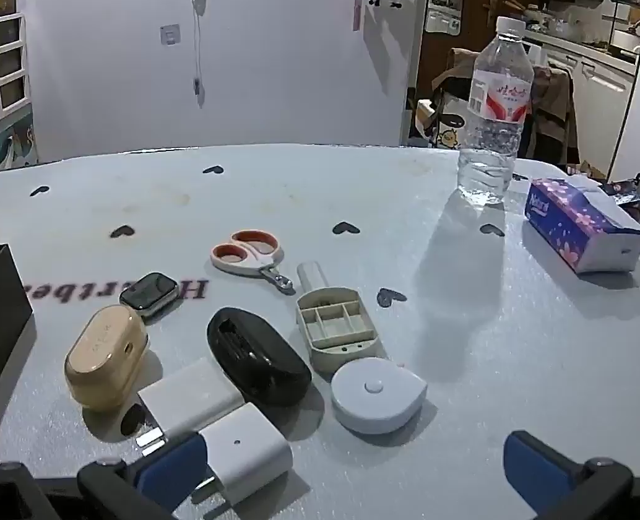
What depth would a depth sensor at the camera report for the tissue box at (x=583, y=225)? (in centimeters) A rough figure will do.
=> about 39 cm
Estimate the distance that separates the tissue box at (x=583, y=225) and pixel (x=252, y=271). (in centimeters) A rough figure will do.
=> about 31 cm
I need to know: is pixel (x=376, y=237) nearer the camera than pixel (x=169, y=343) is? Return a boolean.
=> false
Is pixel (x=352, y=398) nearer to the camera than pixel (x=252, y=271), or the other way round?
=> pixel (x=352, y=398)
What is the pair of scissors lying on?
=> The scissors are lying on the white table.
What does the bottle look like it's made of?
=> It looks like it's made of clear plastic.
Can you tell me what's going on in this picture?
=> A robot's gripper jaws reach in over a white table scattered with small items such as chargers, rounded cases, small scissors, a bottle and a tissue pack, with a room behind it.
